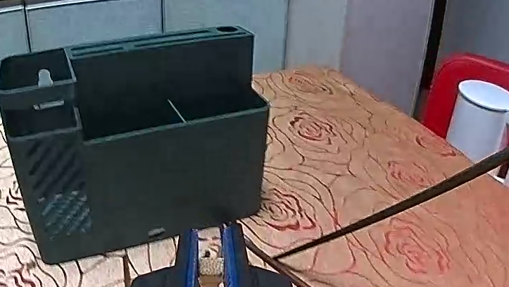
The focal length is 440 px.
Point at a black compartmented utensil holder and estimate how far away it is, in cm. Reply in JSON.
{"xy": [136, 140], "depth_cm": 31.8}
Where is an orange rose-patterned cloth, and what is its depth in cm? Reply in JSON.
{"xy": [472, 274], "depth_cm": 32.5}
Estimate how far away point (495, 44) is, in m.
1.834
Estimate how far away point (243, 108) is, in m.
0.393
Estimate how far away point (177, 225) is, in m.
0.378
